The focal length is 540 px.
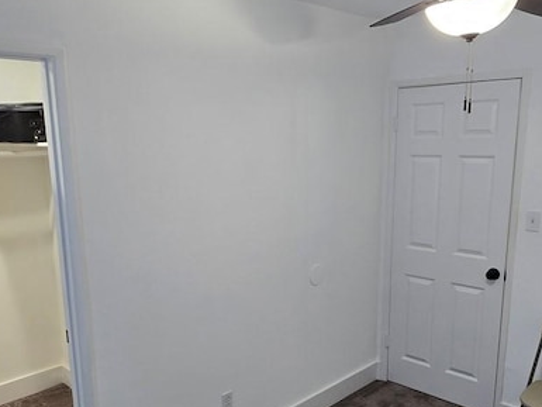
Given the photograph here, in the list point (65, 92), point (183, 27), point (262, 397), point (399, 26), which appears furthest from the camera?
point (399, 26)

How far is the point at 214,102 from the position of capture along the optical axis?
8.38ft

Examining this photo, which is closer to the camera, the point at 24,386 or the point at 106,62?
the point at 106,62

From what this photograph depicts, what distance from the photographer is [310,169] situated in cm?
312

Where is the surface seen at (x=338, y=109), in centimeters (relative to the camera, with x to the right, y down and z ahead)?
(40, -55, 327)

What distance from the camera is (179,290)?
248cm

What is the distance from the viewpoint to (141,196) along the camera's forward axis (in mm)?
2298

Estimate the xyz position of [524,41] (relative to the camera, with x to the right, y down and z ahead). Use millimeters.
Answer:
(1354, -857, 3030)

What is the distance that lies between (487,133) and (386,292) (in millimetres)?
1243

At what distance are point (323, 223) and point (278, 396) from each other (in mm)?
1063

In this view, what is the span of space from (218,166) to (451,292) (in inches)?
70.6

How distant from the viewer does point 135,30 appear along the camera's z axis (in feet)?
7.32

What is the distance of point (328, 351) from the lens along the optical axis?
11.1ft

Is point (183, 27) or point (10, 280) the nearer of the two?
point (183, 27)

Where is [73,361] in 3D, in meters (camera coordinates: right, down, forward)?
(-0.82, 0.66, 2.16)

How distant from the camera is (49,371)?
3593mm

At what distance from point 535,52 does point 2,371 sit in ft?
12.1

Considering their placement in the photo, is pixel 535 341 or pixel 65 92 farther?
pixel 535 341

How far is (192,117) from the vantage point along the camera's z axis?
2465 mm

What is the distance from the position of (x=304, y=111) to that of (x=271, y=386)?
1567 millimetres

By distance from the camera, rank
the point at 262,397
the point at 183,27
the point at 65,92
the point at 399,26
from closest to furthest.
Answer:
the point at 65,92 → the point at 183,27 → the point at 262,397 → the point at 399,26

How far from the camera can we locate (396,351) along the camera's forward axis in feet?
12.3

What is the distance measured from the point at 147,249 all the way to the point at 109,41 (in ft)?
2.82
